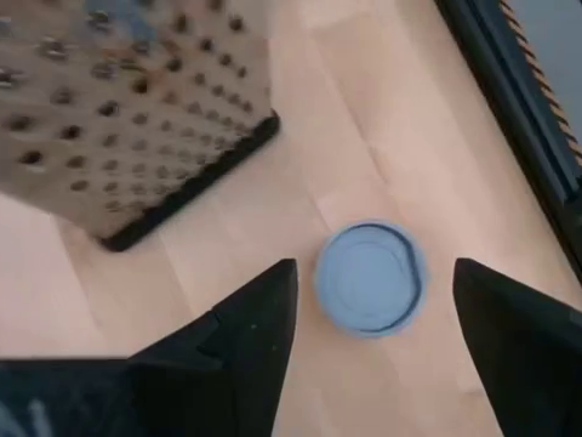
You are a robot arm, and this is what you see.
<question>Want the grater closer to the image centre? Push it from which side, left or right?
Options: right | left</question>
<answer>left</answer>
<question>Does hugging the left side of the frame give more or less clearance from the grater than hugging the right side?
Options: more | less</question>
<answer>less</answer>
